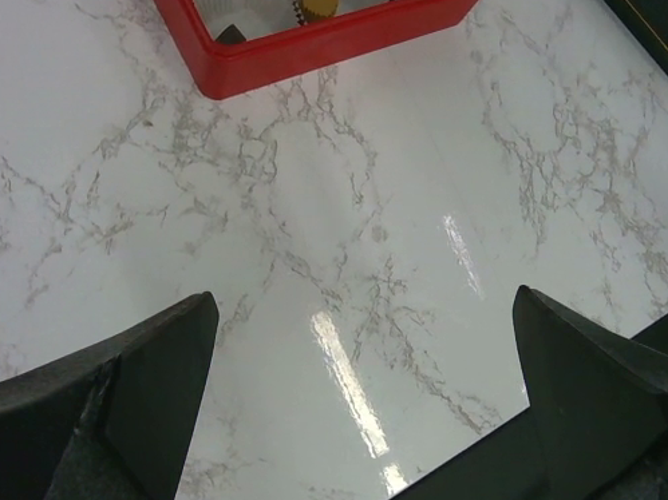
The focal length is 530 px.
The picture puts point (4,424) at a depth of 6.7 centimetres.
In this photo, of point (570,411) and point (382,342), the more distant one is point (382,342).
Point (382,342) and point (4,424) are 31.8 centimetres apart.
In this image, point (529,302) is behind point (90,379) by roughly 4.3 centimetres.
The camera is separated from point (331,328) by 36.4 centimetres.
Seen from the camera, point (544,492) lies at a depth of 38.2 centimetres.
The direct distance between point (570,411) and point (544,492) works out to 33.2 centimetres.
